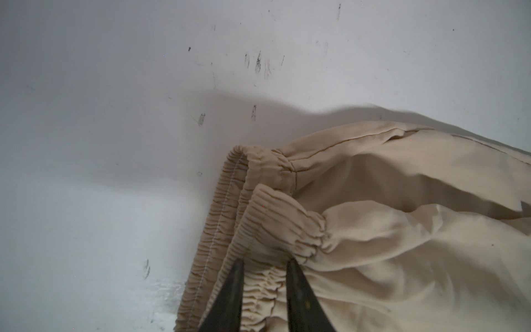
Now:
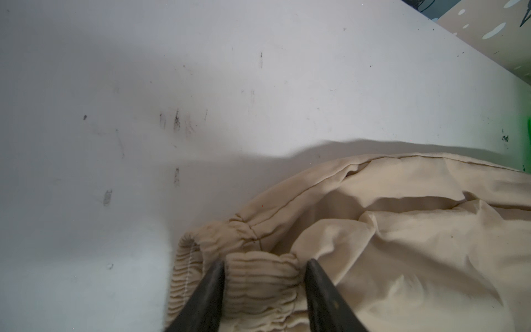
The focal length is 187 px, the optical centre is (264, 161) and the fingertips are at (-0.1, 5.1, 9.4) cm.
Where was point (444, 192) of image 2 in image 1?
[498, 194]
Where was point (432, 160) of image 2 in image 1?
[489, 149]
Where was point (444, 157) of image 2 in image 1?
[504, 151]
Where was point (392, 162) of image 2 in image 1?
[442, 136]
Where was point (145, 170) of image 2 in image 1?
[230, 102]
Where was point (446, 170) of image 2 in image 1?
[504, 166]
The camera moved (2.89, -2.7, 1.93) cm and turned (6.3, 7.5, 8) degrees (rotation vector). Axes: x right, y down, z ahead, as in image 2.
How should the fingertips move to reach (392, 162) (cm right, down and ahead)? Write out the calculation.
Match in image 1: (442, 136)
Lens distortion: small
Corrected for the turn = (442, 136) rotated by (-6.3, -7.5, -8) degrees = (395, 138)
Disparity in y = 138 - 162 = -24 px
Pixels from centre = 138 - 161 = -23 px
Depth = (focal length * move down - pixels from centre * move ahead) / disparity = (187 * (-2.7) - (-23) * 1.93) / (-24) = (-504.9 - (-44.39)) / (-24) = -460.51 / (-24) = 19.2 cm
Right of the camera = (x - centre x) * depth / focal length = (392 - 264) * 19.2 / 187 = 13.1 cm
Down from the camera = (y - centre y) * depth / focal length = (162 - 161) * 19.2 / 187 = 0.1 cm
Offset = (right, down, depth) - fingertips = (13.1, 0.1, 19.2) - (-0.1, 5.1, 9.4) = (13.2, -5.0, 9.8) cm
Would closing now pinch that exact spot? no
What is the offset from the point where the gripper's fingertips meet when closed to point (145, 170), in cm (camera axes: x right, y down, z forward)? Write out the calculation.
Match in image 1: (230, 102)
Lens distortion: small
Corrected for the turn = (230, 102) rotated by (-6.3, -7.5, -8) degrees = (199, 129)
Disparity in x = 199 - 145 = 54 px
Pixels from centre = 199 - 264 = -65 px
Depth = (focal length * move right - pixels from centre * move ahead) / disparity = (187 * 2.89 - (-65) * 1.93) / 54 = (540.43 - (-125.45)) / 54 = 665.88 / 54 = 12.3 cm
Right of the camera = (x - centre x) * depth / focal length = (145 - 264) * 12.3 / 187 = -7.8 cm
Down from the camera = (y - centre y) * depth / focal length = (170 - 161) * 12.3 / 187 = 0.6 cm
Offset = (right, down, depth) - fingertips = (-7.8, 0.6, 12.3) - (-0.1, 5.1, 9.4) = (-7.7, -4.5, 2.9) cm
Would closing now pinch that exact spot? no
